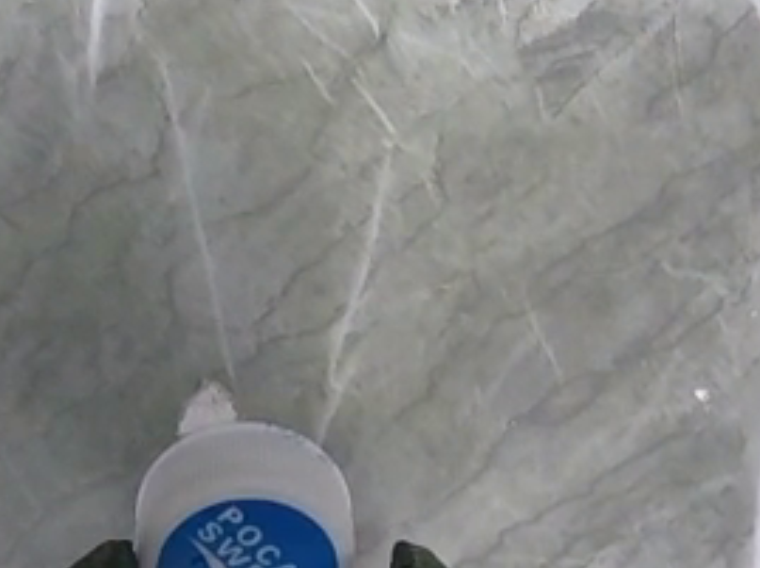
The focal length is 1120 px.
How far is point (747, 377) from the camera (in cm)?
15.5
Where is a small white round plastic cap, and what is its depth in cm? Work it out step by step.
Pixel: (241, 538)
Edges: (137, 538), (351, 538)
Span in the image = 351 - 137 = 214 px
Real span: about 2.7 cm
Depth = focal length * real span / span in the image = 1120 * 2.7 / 214 = 14.1 cm
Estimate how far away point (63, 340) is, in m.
0.147
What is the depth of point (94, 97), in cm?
13.2
